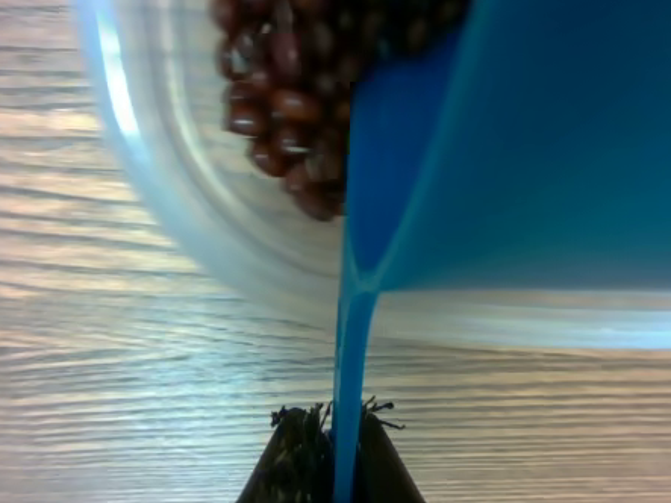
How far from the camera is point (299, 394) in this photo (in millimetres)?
167

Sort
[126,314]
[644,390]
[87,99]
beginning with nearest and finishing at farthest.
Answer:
[87,99] → [126,314] → [644,390]

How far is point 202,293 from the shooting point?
0.150 m

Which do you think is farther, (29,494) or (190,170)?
(29,494)

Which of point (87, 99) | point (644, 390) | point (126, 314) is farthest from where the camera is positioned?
point (644, 390)

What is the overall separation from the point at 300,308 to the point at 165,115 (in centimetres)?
6.7

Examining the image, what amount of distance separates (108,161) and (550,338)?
147mm

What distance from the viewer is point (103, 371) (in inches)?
6.24

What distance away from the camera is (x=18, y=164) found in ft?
0.435

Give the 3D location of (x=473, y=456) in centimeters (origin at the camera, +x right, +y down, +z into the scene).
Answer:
(5.2, 7.7, 18.2)

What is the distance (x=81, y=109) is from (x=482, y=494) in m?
0.191

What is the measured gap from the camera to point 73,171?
13.4 cm

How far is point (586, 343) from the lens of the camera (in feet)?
0.541

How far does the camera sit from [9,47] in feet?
0.400

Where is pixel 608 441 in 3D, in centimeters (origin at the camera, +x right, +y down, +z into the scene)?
(10.4, 7.2, 18.3)

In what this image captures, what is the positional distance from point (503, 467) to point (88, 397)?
0.151 metres

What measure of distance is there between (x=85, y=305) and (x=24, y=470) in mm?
72

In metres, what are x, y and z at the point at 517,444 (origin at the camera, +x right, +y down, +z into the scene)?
(0.068, 0.072, 0.181)

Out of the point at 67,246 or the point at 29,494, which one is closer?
the point at 67,246

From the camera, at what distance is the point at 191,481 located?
0.178 metres

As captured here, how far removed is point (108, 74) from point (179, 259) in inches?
2.07

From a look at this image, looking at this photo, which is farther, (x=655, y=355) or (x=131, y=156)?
(x=655, y=355)

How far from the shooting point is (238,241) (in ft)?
0.473
